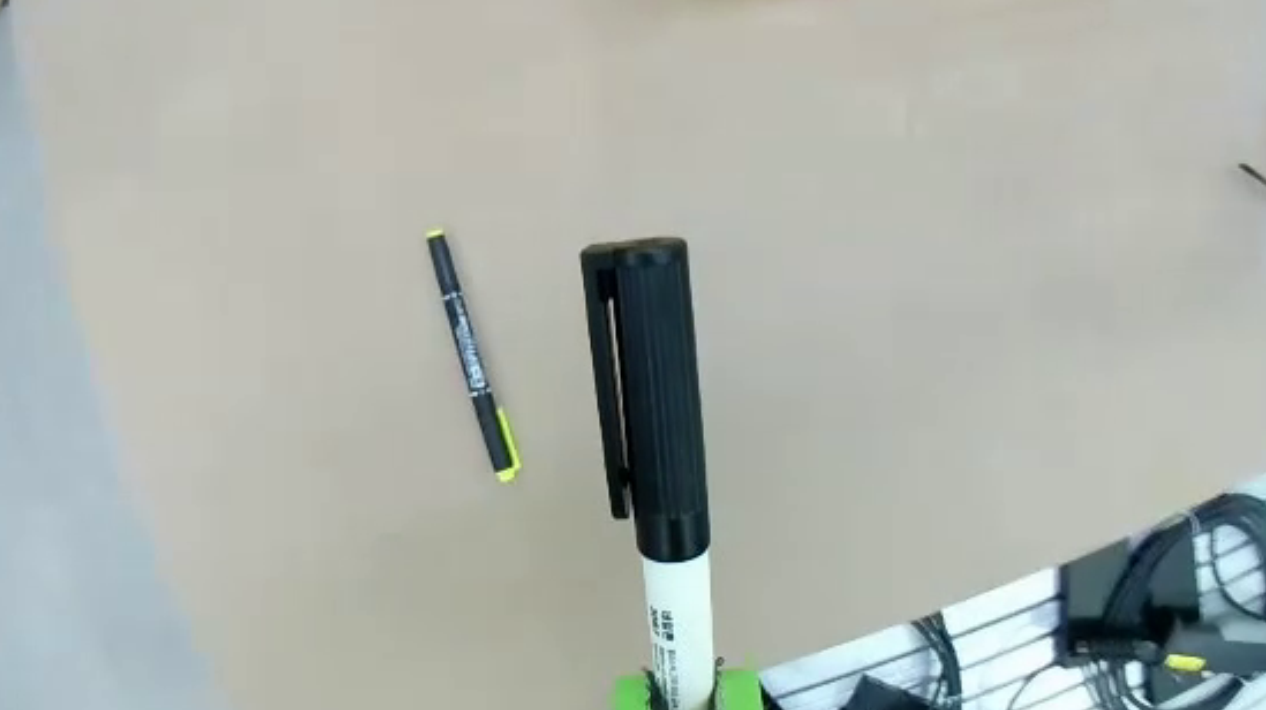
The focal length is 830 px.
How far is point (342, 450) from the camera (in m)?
0.437
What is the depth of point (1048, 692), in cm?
62.2
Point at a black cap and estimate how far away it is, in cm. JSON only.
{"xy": [637, 282], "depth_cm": 11.1}
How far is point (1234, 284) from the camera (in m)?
0.412
